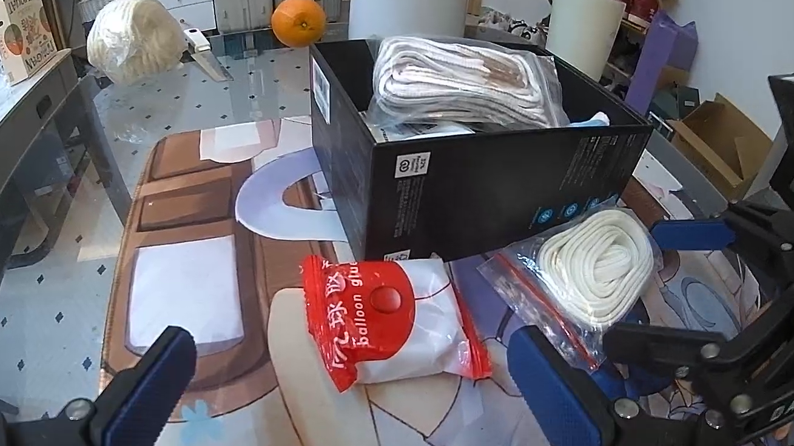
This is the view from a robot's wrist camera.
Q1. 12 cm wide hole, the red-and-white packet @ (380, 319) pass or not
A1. Yes

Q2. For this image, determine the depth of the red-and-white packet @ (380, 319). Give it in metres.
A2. 0.133 m

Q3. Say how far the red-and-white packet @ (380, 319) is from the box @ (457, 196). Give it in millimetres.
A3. 59 mm

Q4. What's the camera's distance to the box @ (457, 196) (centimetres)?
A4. 14.9 cm

